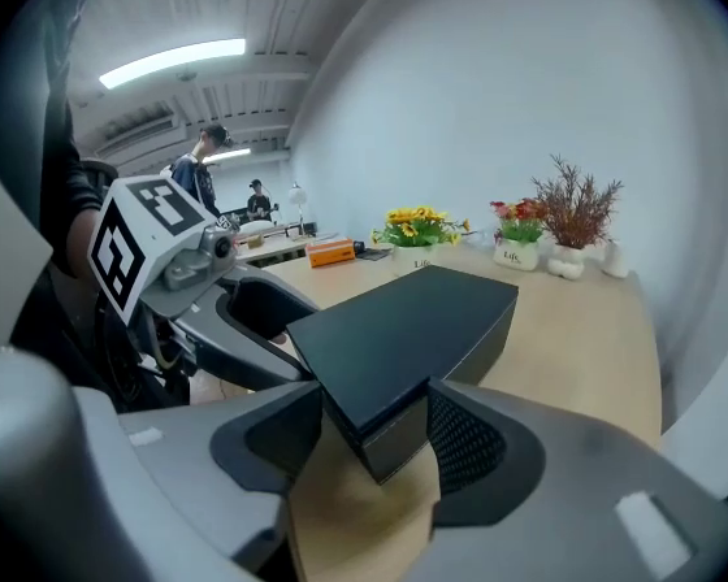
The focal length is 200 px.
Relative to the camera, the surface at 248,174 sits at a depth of 12.8 ft.
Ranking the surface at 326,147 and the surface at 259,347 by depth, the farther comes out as the surface at 326,147.
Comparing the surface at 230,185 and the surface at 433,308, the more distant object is the surface at 230,185.
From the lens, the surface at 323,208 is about 8.9 ft away.
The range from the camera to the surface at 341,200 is 7.1 ft.
